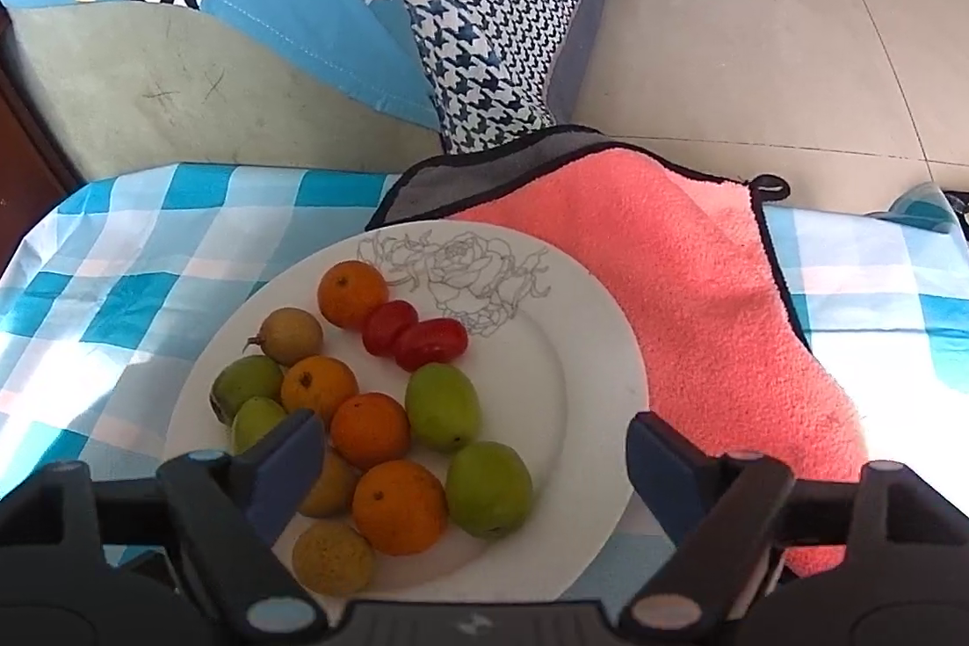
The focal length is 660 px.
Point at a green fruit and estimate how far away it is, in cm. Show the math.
Position in the image: (488, 487)
Endpoints: (446, 496), (532, 483)
Span in the image = sqrt((532 - 446)**2 + (496 - 483)**2) = 87 px
Actual span ~ 2.9 cm
Depth = focal length * actual span / span in the image = 660 * 2.9 / 87 = 22.0 cm
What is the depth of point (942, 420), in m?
0.209
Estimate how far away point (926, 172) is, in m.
0.708
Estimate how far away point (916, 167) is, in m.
0.718
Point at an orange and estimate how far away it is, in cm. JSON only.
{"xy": [399, 506], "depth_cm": 20.3}
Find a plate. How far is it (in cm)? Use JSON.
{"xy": [588, 381], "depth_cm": 24.1}
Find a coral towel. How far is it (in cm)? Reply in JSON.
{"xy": [702, 311], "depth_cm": 23.5}
